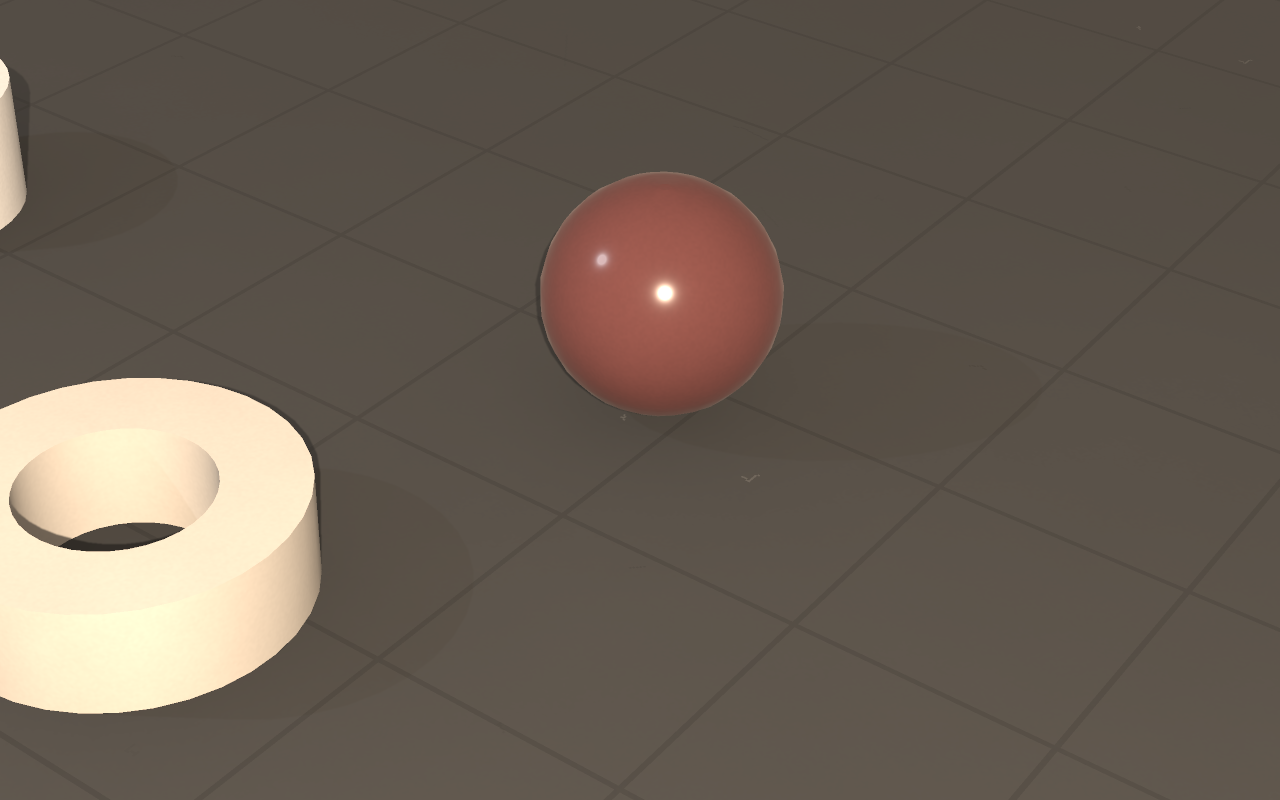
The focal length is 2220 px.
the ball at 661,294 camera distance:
36.8 cm
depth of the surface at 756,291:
37.5 cm
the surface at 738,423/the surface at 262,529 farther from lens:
The surface at 738,423
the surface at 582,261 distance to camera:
37.3 cm
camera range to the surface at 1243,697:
33.8 cm
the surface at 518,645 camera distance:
34.4 cm
